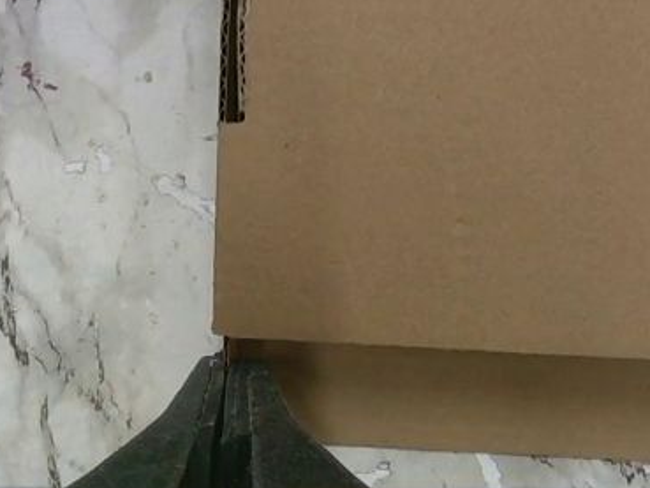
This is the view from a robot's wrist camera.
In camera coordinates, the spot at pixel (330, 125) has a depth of 12.9 centimetres.
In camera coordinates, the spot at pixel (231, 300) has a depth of 12.7 centimetres.
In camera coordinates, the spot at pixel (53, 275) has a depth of 17.1 centimetres.
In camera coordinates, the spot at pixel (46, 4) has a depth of 20.4 centimetres.
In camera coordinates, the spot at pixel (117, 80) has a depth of 19.4 centimetres.
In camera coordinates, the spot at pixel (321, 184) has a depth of 12.9 centimetres.
